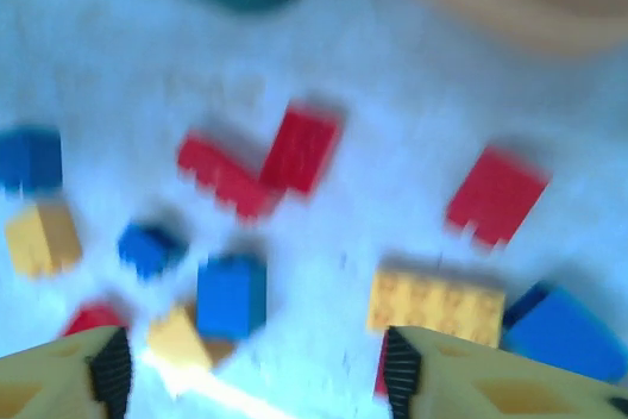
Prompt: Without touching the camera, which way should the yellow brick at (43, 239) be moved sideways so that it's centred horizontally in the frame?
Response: right

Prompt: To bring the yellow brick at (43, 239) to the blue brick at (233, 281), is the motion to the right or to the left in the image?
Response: right

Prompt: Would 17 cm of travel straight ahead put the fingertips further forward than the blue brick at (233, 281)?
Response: yes

